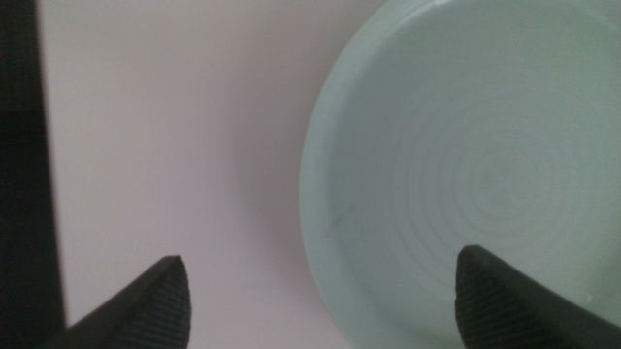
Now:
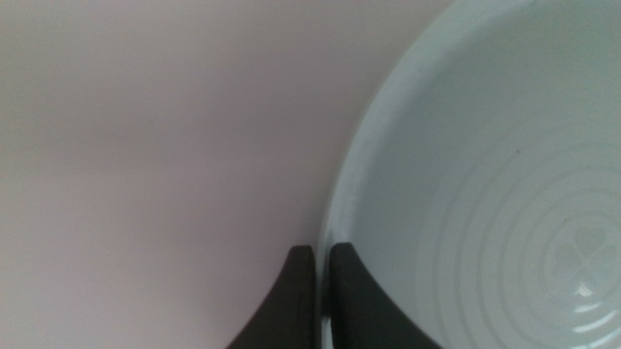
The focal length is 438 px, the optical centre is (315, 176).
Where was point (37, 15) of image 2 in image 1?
[148, 16]
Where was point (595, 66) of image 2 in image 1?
[512, 61]
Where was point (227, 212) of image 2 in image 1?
[255, 145]
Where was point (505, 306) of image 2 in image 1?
[444, 227]
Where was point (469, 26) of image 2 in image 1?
[420, 31]
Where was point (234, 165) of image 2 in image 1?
[261, 114]
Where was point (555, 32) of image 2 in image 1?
[482, 37]
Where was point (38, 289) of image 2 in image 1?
[136, 184]
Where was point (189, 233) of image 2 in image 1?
[231, 156]
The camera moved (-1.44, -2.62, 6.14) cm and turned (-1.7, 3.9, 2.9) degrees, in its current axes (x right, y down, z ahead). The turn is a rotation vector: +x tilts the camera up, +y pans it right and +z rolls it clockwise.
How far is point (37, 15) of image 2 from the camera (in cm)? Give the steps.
In image 1: (148, 16)
Lens distortion: small
Corrected for the turn = (148, 16) rotated by (1.7, -3.9, -2.9) degrees = (102, 6)
Shift in x = 102 − 37 = 65 px
Pixels from centre = 102 − 315 = -213 px
Depth = (focal length × move right − pixels from centre × move ahead) / shift = (438 × (-1.44) − (-213) × 6.14) / 65 = (-630.72 − (-1307.82)) / 65 = 677.1 / 65 = 10.4 cm
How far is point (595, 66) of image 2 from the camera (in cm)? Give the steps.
In image 1: (512, 61)
Lens distortion: small
Corrected for the turn = (512, 61) rotated by (1.7, -3.9, -2.9) degrees = (472, 41)
Shift in x = 472 − 595 = -123 px
Pixels from centre = 472 − 315 = 157 px
Depth = (focal length × move right − pixels from centre × move ahead) / shift = (438 × (-1.44) − 157 × 6.14) / (-123) = (-630.72 − 963.98) / (-123) = -1594.7 / (-123) = 13.0 cm
